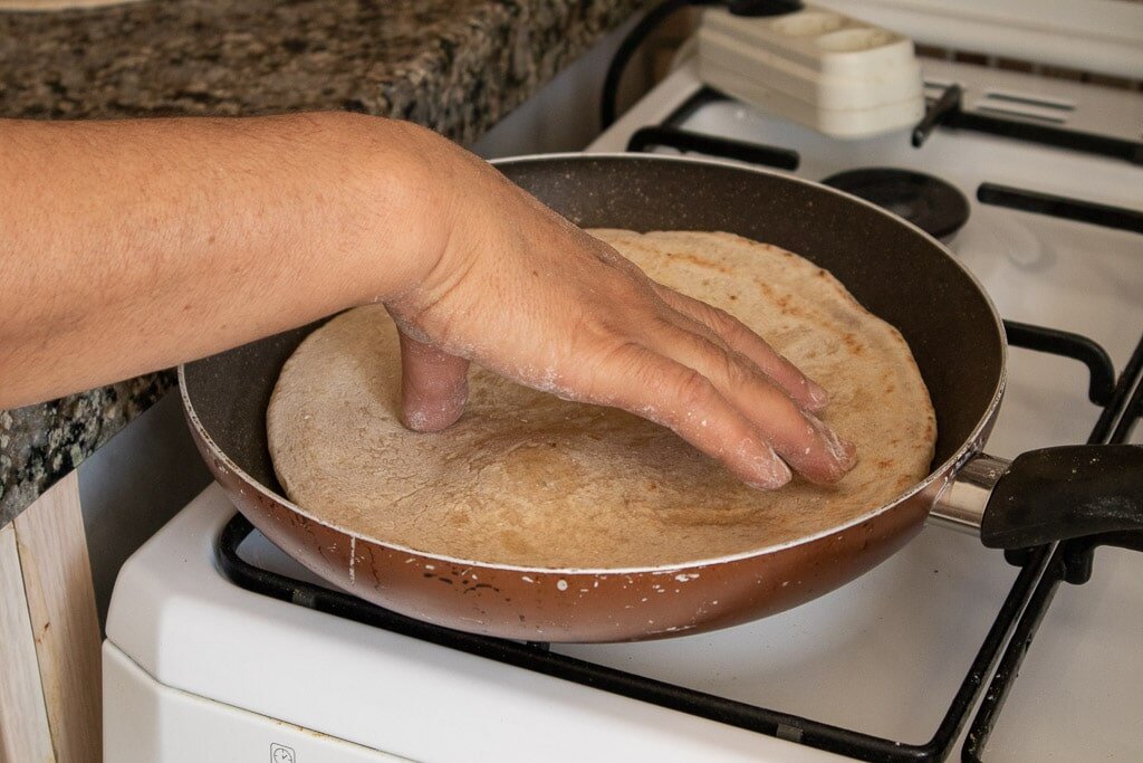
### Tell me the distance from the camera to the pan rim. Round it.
Roughly 58 cm.

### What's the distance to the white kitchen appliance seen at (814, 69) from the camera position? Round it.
Roughly 92 cm.

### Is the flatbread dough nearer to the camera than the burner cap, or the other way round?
The flatbread dough.

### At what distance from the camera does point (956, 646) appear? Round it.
Roughly 67 cm.

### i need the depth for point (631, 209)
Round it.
Roughly 85 cm.

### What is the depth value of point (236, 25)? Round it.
Roughly 93 cm.

